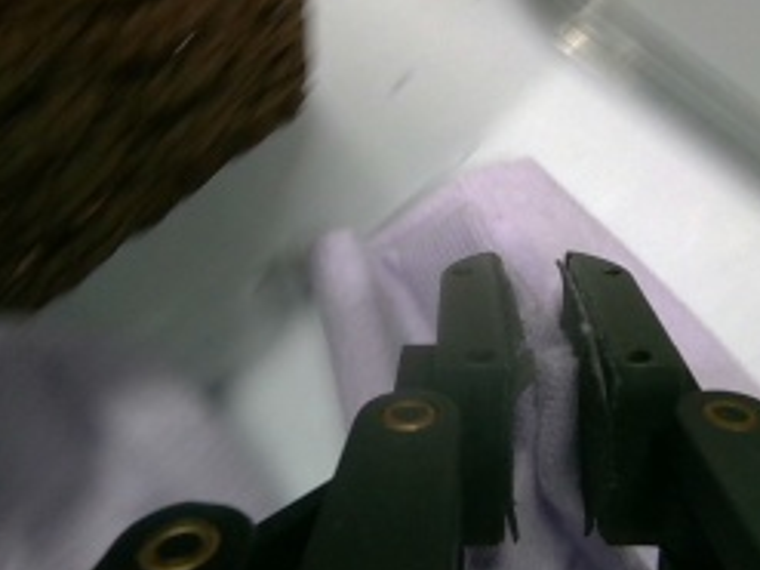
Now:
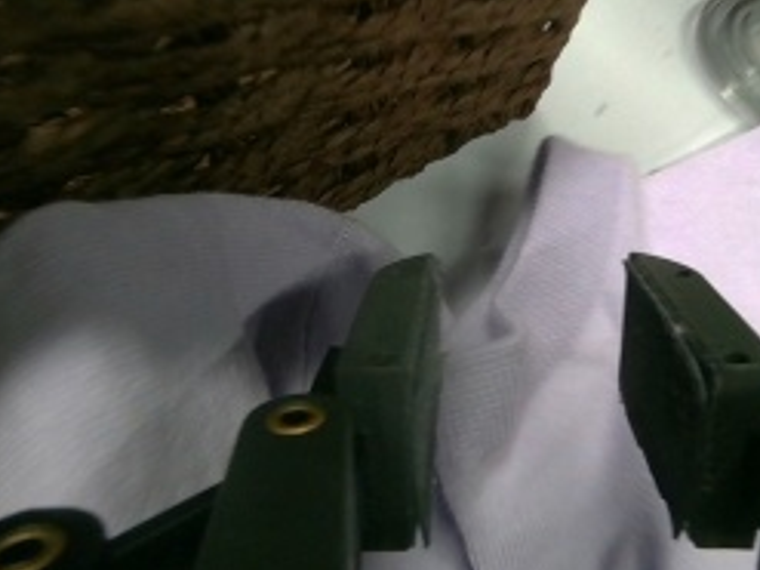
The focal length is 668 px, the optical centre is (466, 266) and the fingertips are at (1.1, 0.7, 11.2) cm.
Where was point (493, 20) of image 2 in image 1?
[155, 34]
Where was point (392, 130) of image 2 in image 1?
[74, 196]
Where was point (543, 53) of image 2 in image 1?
[284, 41]
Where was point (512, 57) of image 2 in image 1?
[229, 61]
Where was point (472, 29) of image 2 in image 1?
[127, 57]
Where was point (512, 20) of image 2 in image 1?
[188, 26]
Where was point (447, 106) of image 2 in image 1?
[153, 143]
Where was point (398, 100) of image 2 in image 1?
[64, 160]
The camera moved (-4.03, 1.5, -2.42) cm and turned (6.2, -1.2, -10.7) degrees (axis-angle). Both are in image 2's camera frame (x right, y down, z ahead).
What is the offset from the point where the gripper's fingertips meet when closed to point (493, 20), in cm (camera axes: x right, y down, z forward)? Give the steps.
In image 1: (155, 34)
Lens distortion: small
Corrected for the turn = (155, 34) rotated by (-6.2, 1.2, 10.7) degrees = (222, 64)
Shift in x = 222 - 493 = -271 px
Pixels from centre = 222 - 466 = -244 px
Depth = (focal length × move right - pixels from centre × move ahead) / shift = (668 × (-4.03) - (-244) × (-2.42)) / (-271) = (-2692.04 - 590.48) / (-271) = -3282.52 / (-271) = 12.1 cm
Right of the camera = (x - centre x) × depth / focal length = (493 - 466) × 12.1 / 668 = 0.5 cm
Down from the camera = (y - centre y) × depth / focal length = (20 - 266) × 12.1 / 668 = -4.5 cm
Offset = (right, down, depth) - fingertips = (0.5, -4.5, 12.1) - (1.1, 0.7, 11.2) = (-0.6, -5.2, 0.9) cm
If I closed now, would that point be between the fingertips? no
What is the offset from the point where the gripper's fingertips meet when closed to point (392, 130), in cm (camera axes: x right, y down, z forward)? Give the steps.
In image 1: (74, 196)
Lens distortion: small
Corrected for the turn = (74, 196) rotated by (-6.2, 1.2, 10.7) degrees = (109, 200)
Shift in x = 109 - 392 = -283 px
Pixels from centre = 109 - 466 = -357 px
Depth = (focal length × move right - pixels from centre × move ahead) / shift = (668 × (-4.03) - (-357) × (-2.42)) / (-283) = (-2692.04 - 863.94) / (-283) = -3555.98 / (-283) = 12.6 cm
Right of the camera = (x - centre x) × depth / focal length = (392 - 466) × 12.6 / 668 = -1.4 cm
Down from the camera = (y - centre y) × depth / focal length = (130 - 266) × 12.6 / 668 = -2.6 cm
Offset = (right, down, depth) - fingertips = (-1.4, -2.6, 12.6) - (1.1, 0.7, 11.2) = (-2.5, -3.3, 1.4) cm
If I closed now, would that point be between the fingertips? no
